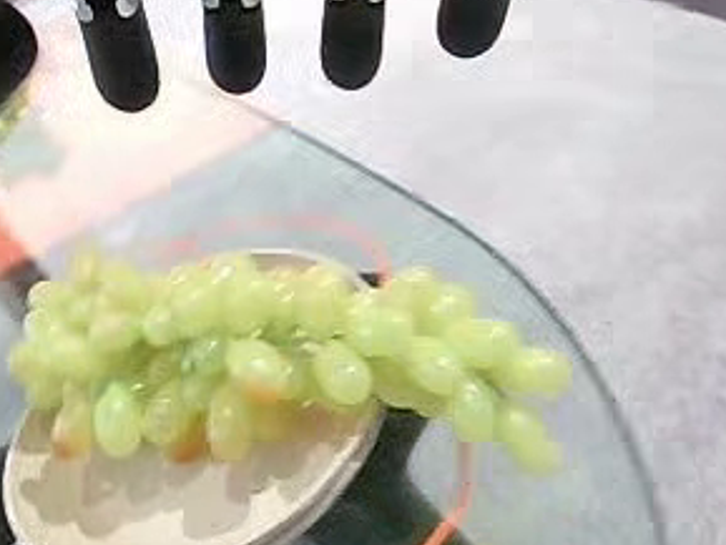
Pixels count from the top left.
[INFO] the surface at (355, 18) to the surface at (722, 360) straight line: 68.9 cm
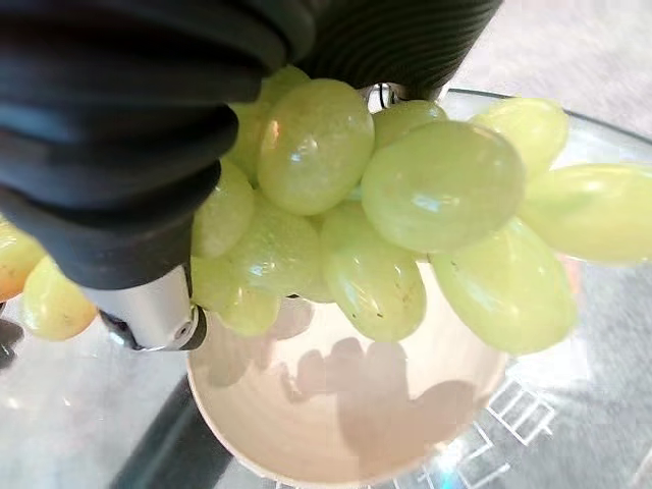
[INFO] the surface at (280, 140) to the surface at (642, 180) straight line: 8.0 cm
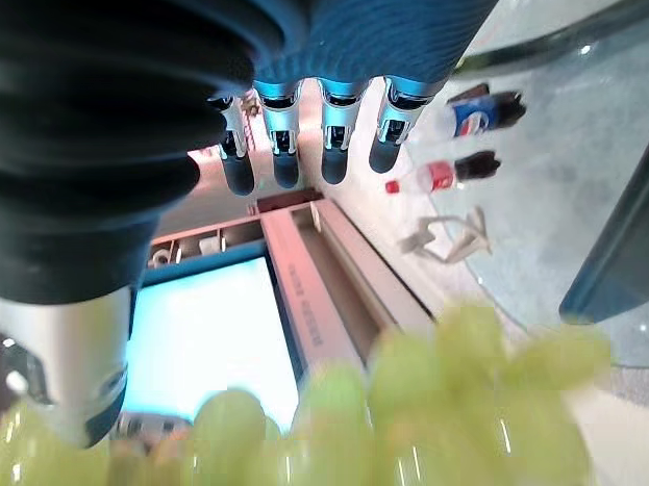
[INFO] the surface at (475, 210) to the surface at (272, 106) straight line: 67.2 cm
